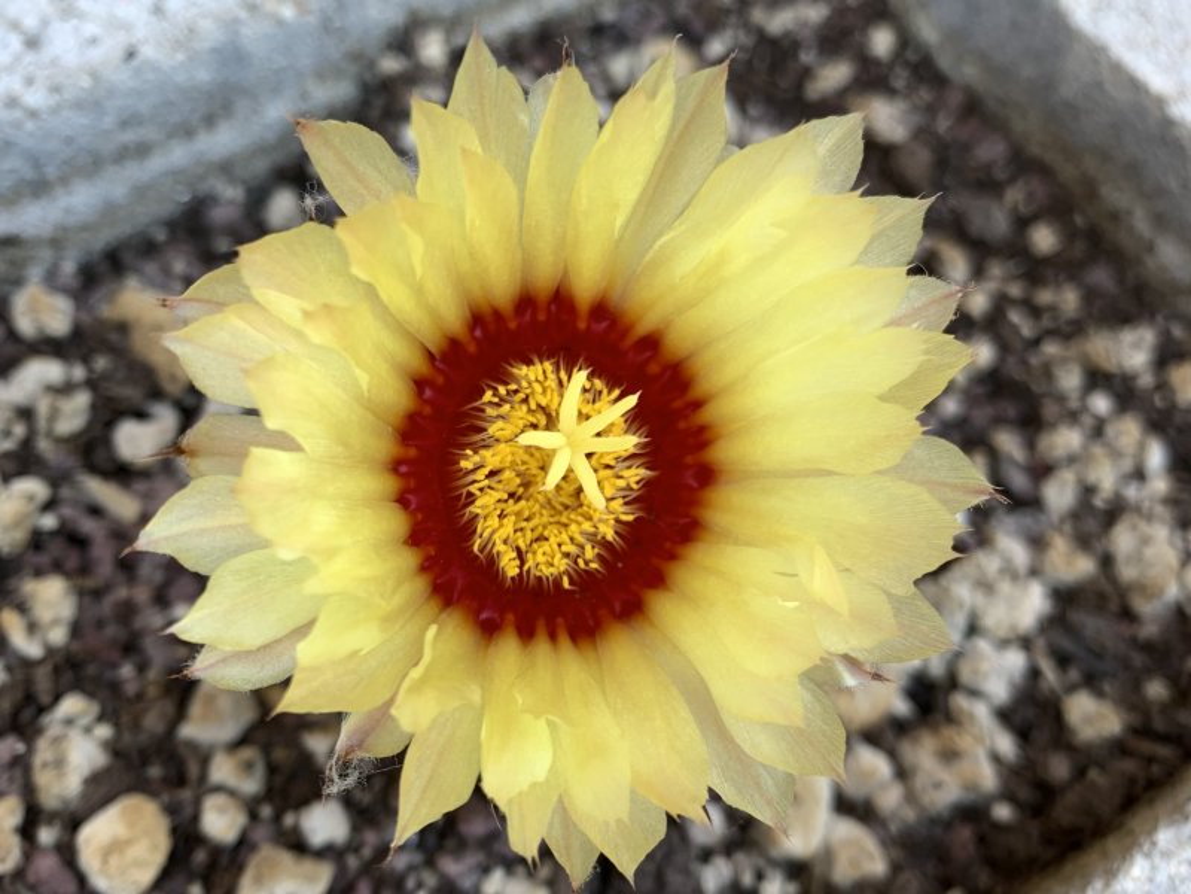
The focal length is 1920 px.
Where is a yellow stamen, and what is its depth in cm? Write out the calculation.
Pixel: (541, 465)
Edge pixels: (535, 575), (556, 364)
Span in pixels = √((556 − 535)² + (575 − 364)²) = 212 px
Physical span ≈ 1.7 cm
Distance from the camera = focal length × physical span ÷ span in pixels = 1920 × 1.7 ÷ 212 = 15.4 cm
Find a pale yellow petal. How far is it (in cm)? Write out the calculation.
Pixel: (617, 179)
Edge pixels: (572, 295), (670, 54)
Span in pixels = √((670 − 572)² + (295 − 54)²) = 260 px
Physical span ≈ 1.8 cm
Distance from the camera = focal length × physical span ÷ span in pixels = 1920 × 1.8 ÷ 260 = 13.3 cm
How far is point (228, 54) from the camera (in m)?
0.167
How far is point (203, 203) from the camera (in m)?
0.176
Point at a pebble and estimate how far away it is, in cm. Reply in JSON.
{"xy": [67, 751], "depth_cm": 15.7}
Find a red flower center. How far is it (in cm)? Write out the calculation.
Pixel: (457, 432)
Edge pixels: (529, 638), (570, 301)
Span in pixels = √((570 − 529)² + (638 − 301)²) = 339 px
Physical span ≈ 2.7 cm
Distance from the camera = focal length × physical span ÷ span in pixels = 1920 × 2.7 ÷ 339 = 15.3 cm
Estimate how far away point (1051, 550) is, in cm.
18.1
